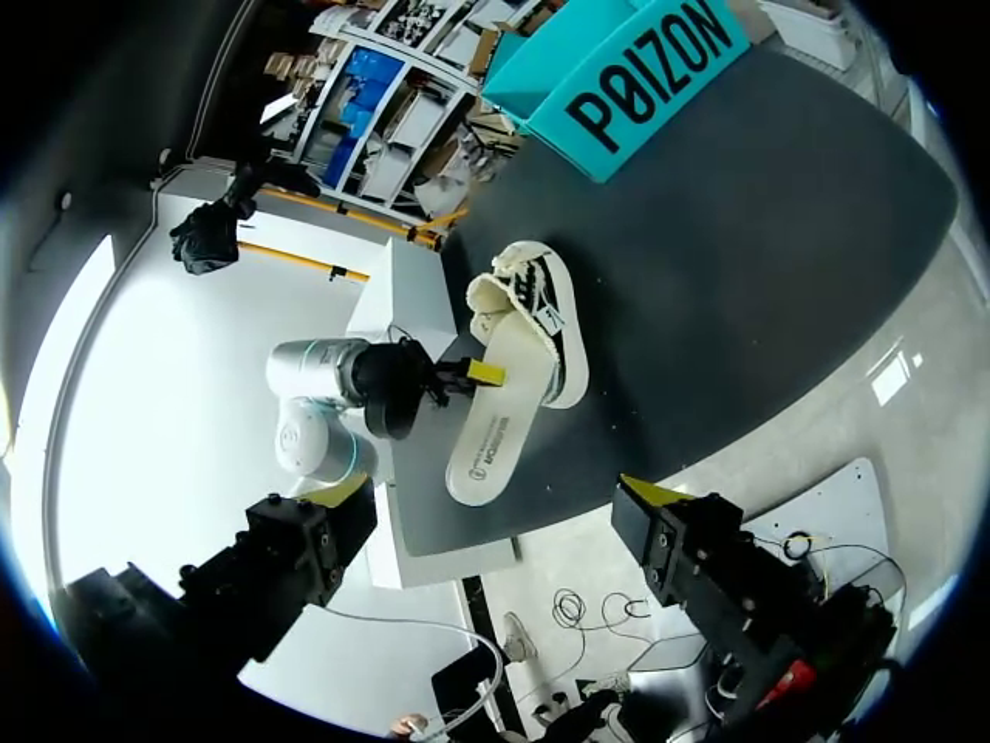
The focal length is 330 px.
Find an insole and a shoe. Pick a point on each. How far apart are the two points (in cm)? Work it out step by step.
Insole: at (489, 445), depth ~ 31.9 cm
Shoe: at (517, 646), depth ~ 118.5 cm
Offset across the image ~ 131.5 cm
Depth offset = 118.5 - 31.9 = 86.6 cm
Distance = sqrt(offset across the image**2 + depth offset**2) = sqrt(131.5**2 + 86.6**2) = 157.5 cm
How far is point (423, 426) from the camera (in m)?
0.702
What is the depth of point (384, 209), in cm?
229.0
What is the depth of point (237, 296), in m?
1.420
